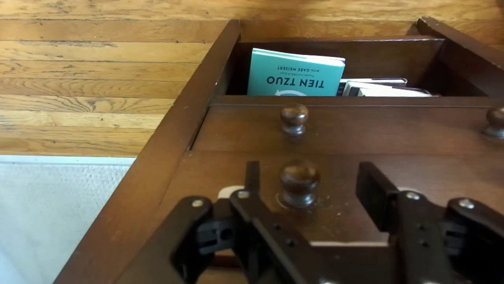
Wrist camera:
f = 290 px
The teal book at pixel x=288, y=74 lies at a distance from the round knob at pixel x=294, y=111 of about 259 mm.
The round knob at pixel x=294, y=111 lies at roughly 271 mm from the camera.
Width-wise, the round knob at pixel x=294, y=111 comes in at 23 mm.
